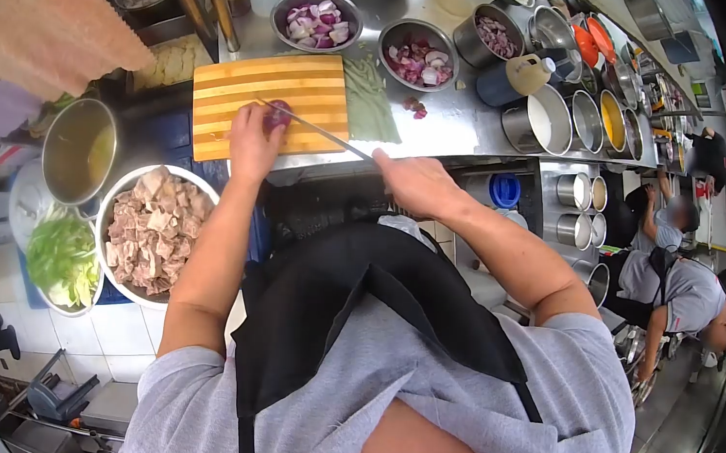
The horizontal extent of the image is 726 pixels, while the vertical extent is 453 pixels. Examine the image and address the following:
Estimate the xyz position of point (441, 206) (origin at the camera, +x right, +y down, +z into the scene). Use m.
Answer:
(0.102, -0.026, 0.379)

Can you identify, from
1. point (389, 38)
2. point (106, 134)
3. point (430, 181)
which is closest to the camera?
point (430, 181)

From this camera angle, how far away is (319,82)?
53.2 cm

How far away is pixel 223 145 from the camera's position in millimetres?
504

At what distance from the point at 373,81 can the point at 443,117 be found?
0.175 m

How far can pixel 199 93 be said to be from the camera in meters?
0.480

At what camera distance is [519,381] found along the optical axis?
0.174 metres

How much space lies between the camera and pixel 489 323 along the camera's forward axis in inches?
10.00

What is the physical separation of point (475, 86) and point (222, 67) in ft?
1.890

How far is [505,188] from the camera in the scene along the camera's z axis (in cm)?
122.7

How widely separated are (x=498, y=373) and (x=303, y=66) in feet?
1.903

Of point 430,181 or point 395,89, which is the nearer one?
point 430,181

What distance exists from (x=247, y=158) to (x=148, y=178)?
302 millimetres

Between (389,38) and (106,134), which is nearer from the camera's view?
(389,38)

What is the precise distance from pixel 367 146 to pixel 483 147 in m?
0.300

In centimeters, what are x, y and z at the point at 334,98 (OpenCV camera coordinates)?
(-4.8, -25.1, 54.2)

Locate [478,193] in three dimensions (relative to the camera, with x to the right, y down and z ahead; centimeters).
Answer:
(56.0, -16.1, 135.8)

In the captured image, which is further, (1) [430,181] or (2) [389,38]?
(2) [389,38]

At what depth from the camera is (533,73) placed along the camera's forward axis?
48.0cm

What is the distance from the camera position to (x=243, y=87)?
0.498 metres

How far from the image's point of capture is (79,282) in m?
0.569

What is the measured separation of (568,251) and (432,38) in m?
0.861

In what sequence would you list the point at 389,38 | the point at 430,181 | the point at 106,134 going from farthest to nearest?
the point at 106,134 > the point at 389,38 > the point at 430,181
